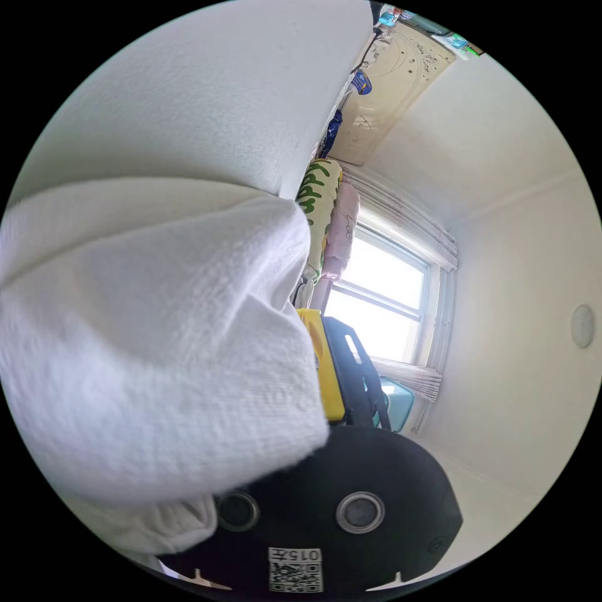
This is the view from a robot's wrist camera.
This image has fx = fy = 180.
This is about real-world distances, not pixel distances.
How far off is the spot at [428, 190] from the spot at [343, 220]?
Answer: 239.5 cm
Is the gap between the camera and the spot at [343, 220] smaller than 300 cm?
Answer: Yes
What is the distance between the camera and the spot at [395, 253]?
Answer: 290.5 cm
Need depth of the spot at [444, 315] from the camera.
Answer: 277.0 cm
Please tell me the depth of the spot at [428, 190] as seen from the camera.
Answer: 232.2 cm
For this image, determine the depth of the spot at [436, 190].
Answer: 223.0 cm
